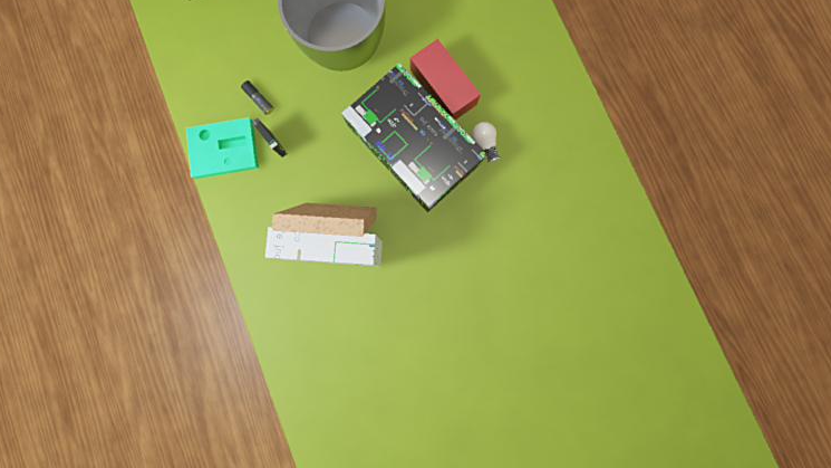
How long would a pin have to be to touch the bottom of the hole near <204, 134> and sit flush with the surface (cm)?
roughly 1.1 centimetres
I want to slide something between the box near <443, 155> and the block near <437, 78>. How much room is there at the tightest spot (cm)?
roughly 0.7 centimetres
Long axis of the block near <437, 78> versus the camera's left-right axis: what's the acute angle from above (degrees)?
roughly 54 deg
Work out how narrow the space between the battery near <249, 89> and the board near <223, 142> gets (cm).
roughly 1.7 centimetres
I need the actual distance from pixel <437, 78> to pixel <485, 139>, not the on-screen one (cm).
roughly 9.5 centimetres
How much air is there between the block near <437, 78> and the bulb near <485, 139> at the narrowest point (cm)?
roughly 2.4 centimetres
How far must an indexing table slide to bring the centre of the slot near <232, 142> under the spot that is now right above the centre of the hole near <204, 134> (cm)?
roughly 3.7 centimetres
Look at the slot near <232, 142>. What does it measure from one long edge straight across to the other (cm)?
roughly 1.3 centimetres
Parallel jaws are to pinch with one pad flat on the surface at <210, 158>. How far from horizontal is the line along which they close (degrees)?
roughly 90 deg
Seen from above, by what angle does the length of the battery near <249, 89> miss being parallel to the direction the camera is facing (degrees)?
roughly 43 deg
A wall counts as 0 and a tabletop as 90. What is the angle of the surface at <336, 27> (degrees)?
roughly 90 deg
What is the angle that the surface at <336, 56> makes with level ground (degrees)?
roughly 88 deg
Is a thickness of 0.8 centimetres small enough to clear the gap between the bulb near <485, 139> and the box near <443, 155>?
no
